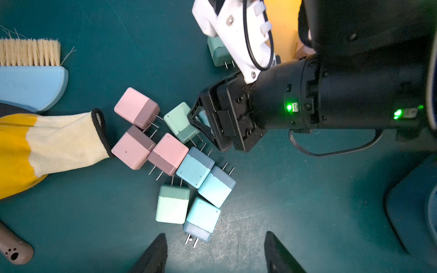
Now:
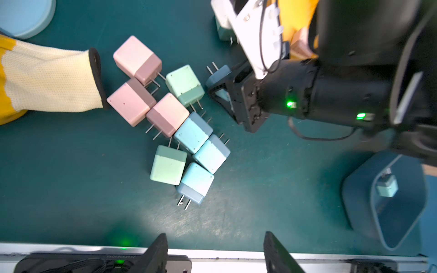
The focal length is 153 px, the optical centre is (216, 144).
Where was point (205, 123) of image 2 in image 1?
[205, 157]
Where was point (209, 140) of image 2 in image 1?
[211, 173]
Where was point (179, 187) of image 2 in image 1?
[184, 225]
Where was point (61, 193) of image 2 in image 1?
[82, 239]
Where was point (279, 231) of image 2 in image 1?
[307, 261]
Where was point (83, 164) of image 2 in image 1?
[98, 210]
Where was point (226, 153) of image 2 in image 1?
[231, 184]
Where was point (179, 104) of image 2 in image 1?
[177, 143]
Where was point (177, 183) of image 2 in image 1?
[182, 221]
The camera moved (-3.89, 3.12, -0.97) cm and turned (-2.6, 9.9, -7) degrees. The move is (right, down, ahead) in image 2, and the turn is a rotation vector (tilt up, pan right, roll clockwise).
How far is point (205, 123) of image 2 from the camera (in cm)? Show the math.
In image 1: (205, 157)
Lens distortion: small
Without the rotation = (205, 157) rotated by (2.6, -9.9, 7) degrees = (177, 147)
Shift in x = 177 - 205 = -28 px
Pixels from centre = 177 - 216 = -39 px
Depth = (focal length * move right - pixels from centre * move ahead) / shift = (153 * (-3.89) - (-39) * (-0.97)) / (-28) = (-595.17 - 37.83) / (-28) = -633 / (-28) = 22.6 cm
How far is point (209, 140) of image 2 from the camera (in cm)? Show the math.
In image 1: (211, 173)
Lens distortion: small
Without the rotation = (211, 173) rotated by (2.6, -9.9, 7) degrees = (181, 164)
Shift in x = 181 - 209 = -28 px
Pixels from centre = 181 - 216 = -35 px
Depth = (focal length * move right - pixels from centre * move ahead) / shift = (153 * (-3.89) - (-35) * (-0.97)) / (-28) = (-595.17 - 33.95) / (-28) = -629.12 / (-28) = 22.5 cm
